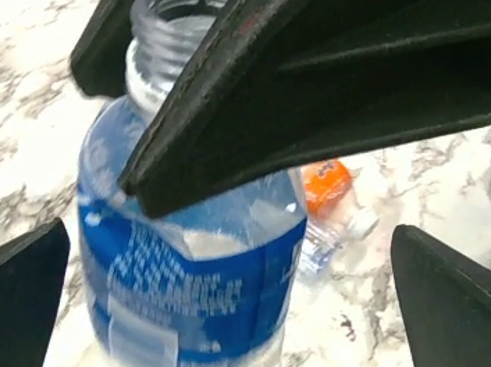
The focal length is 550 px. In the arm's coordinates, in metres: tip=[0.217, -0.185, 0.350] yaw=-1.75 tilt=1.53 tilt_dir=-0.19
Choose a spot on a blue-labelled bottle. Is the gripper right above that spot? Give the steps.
Blue-labelled bottle: at (188, 287)
Spot straight below the gripper: (228, 237)
Gap right in the image: about -0.010 m
Gap up in the image: about -0.019 m
Image right, in the arm's axes = (cos(yaw), sin(yaw)) = (cos(-1.75), sin(-1.75)) = (-0.178, -0.984)
Image up, in the arm's axes = (-sin(yaw), cos(yaw)) = (0.984, -0.178)
Move = gap right * image right + gap up * image up = -0.010 * (-0.178, -0.984) + (-0.019) * (0.984, -0.178) = (-0.017, 0.013) m
Goal = tip + move = (0.217, -0.185) + (-0.017, 0.013) = (0.200, -0.172) m
Length of the move = sqrt((-0.017)^2 + 0.013^2) = 0.021 m
Lined up (within 0.02 m)? 0.021 >= 0.02, so no
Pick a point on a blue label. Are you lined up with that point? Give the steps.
Blue label: at (175, 317)
Spot straight below the gripper: (228, 237)
Gap right in the image: about -0.013 m
Gap up in the image: about -0.022 m
Image right, in the arm's axes = (cos(yaw), sin(yaw)) = (cos(-1.75), sin(-1.75)) = (-0.178, -0.984)
Image up, in the arm's axes = (-sin(yaw), cos(yaw)) = (0.984, -0.178)
Move = gap right * image right + gap up * image up = -0.013 * (-0.178, -0.984) + (-0.022) * (0.984, -0.178) = (-0.019, 0.017) m
Goal = tip + move = (0.217, -0.185) + (-0.019, 0.017) = (0.198, -0.168) m
Length of the move = sqrt((-0.019)^2 + 0.017^2) = 0.025 m
Lined up (within 0.02 m)? 0.025 >= 0.02, so no
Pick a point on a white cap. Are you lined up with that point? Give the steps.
White cap: at (365, 220)
Spot straight below the gripper: (228, 237)
Gap right in the image: about 0.139 m
Gap up in the image: about 0.190 m
Image right, in the arm's axes = (cos(yaw), sin(yaw)) = (cos(-1.75), sin(-1.75)) = (-0.178, -0.984)
Image up, in the arm's axes = (-sin(yaw), cos(yaw)) = (0.984, -0.178)
Move = gap right * image right + gap up * image up = 0.139 * (-0.178, -0.984) + 0.190 * (0.984, -0.178) = (0.162, -0.171) m
Goal = tip + move = (0.217, -0.185) + (0.162, -0.171) = (0.379, -0.356) m
Length of the move = sqrt(0.162^2 + (-0.171)^2) = 0.236 m
Lined up (within 0.02 m)? 0.236 >= 0.02, so no
